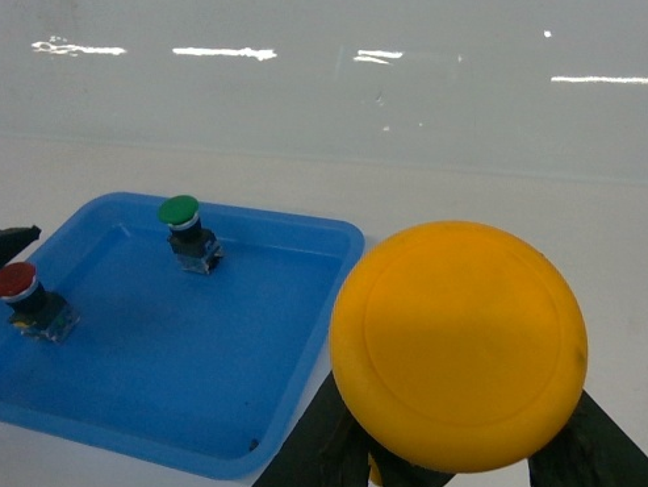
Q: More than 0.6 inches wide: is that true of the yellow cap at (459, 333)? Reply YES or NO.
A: YES
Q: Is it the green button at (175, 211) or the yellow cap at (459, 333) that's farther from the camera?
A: green button
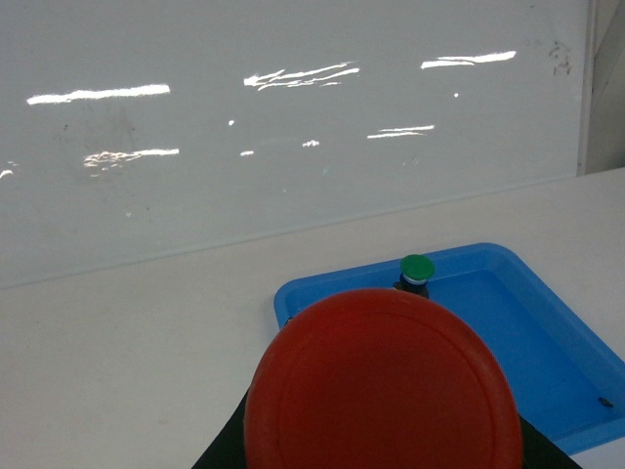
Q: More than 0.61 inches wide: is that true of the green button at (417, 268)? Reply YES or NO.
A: YES
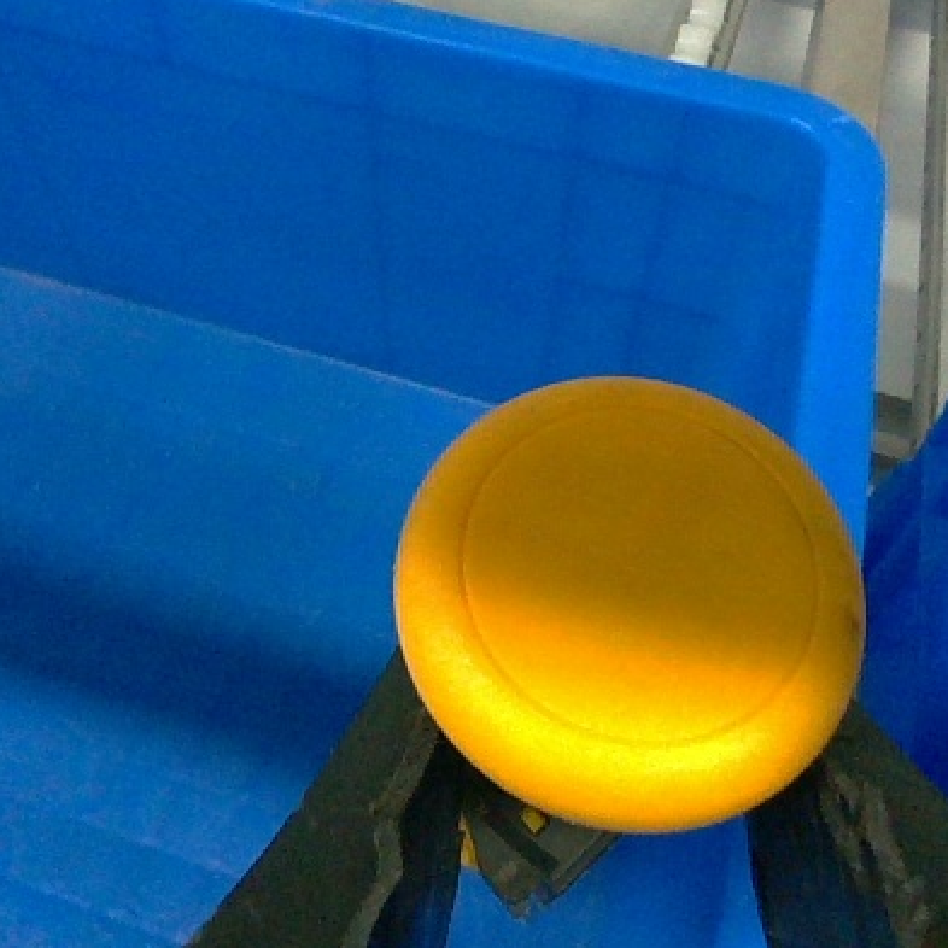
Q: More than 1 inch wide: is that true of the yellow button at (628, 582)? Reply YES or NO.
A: YES
